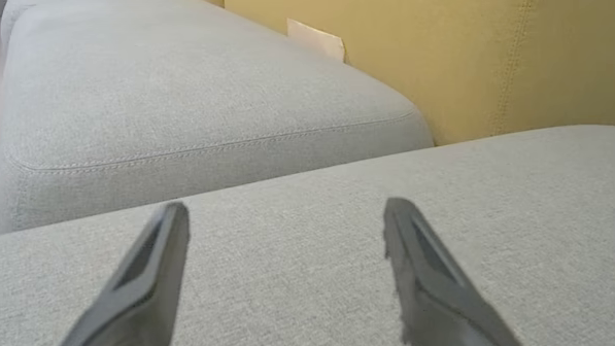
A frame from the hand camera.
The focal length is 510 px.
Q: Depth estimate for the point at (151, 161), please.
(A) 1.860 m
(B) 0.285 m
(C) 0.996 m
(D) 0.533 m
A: D
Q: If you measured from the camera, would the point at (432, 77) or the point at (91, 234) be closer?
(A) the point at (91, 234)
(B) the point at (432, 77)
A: A
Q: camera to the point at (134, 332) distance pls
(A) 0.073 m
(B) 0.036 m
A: A
